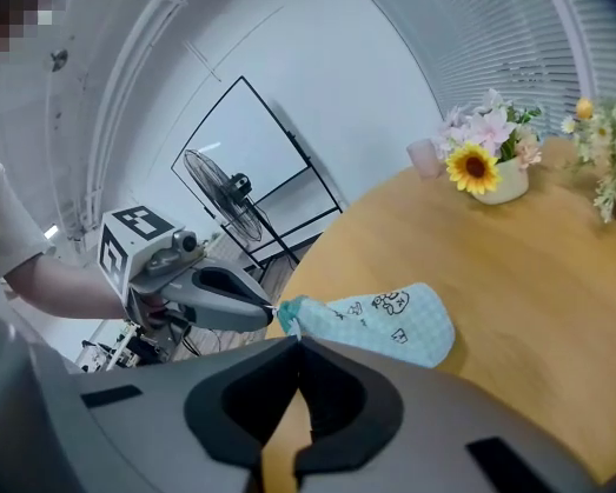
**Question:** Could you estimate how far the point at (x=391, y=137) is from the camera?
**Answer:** 144.0 centimetres

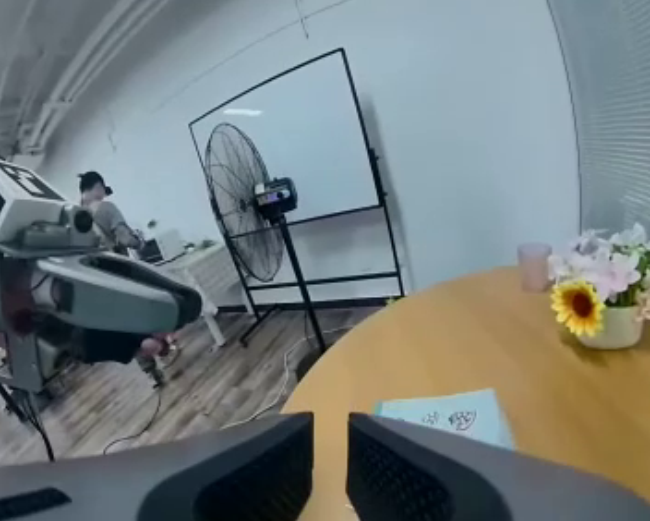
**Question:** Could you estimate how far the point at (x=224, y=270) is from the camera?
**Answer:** 252.4 centimetres

